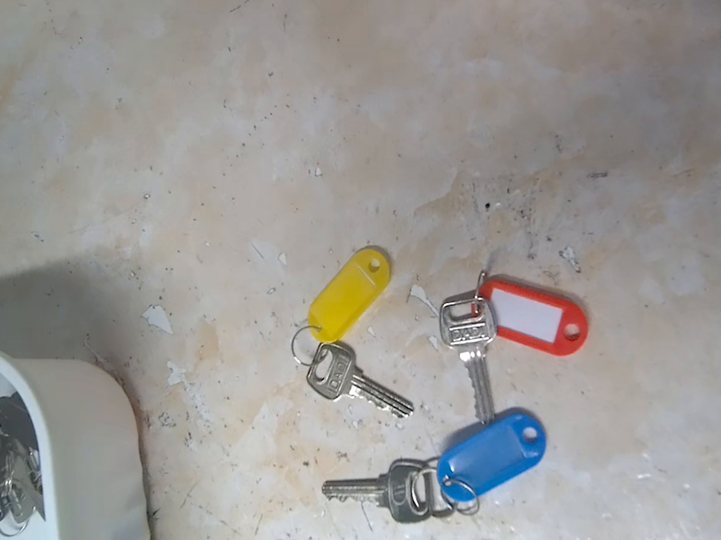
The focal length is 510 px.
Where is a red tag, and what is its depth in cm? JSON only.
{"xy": [537, 320], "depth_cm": 21.4}
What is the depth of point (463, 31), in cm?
23.1
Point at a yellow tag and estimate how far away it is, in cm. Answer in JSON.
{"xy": [362, 279], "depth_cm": 23.6}
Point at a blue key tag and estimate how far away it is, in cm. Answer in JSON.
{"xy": [502, 451], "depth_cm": 21.4}
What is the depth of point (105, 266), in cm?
28.2
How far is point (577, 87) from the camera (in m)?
0.22
